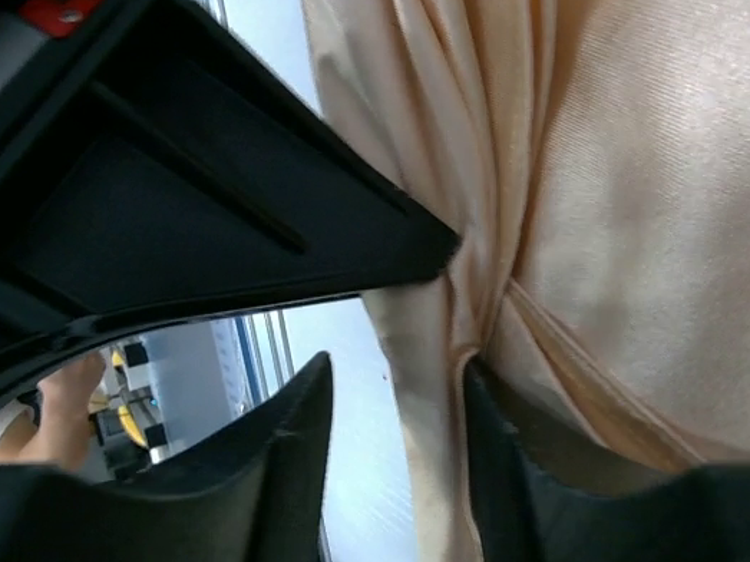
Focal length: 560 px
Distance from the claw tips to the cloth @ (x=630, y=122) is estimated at 0.083 meters.
